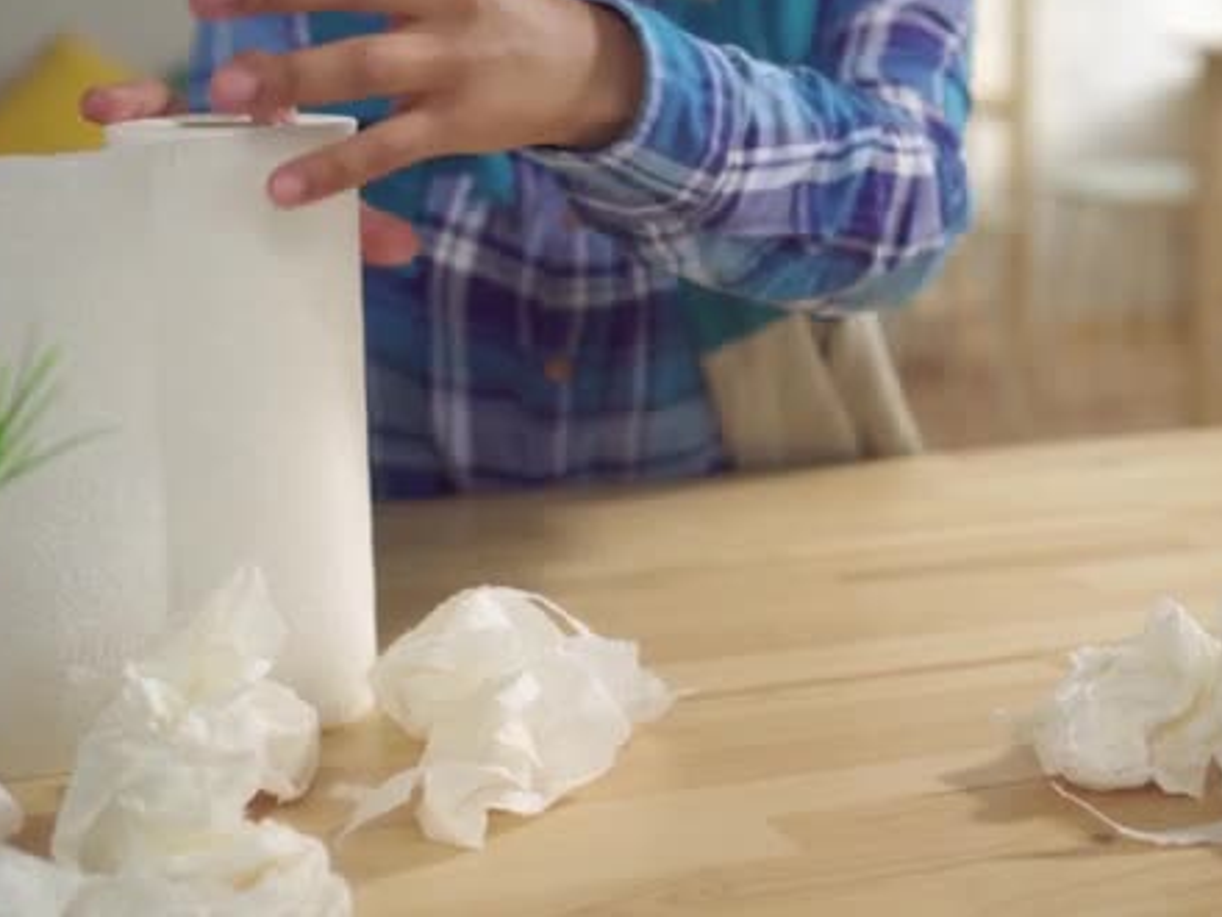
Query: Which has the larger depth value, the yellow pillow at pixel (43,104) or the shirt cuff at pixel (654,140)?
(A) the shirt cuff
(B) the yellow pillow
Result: (B)
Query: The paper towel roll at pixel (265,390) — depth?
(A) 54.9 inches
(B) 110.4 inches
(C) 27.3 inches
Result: (A)
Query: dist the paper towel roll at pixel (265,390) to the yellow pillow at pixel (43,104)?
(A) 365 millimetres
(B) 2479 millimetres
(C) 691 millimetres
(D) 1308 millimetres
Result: (B)
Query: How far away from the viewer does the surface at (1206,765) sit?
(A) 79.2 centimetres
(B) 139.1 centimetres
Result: (B)
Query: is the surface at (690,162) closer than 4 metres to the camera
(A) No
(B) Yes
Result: (B)
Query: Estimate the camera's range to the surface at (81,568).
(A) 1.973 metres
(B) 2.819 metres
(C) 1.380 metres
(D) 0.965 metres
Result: (C)
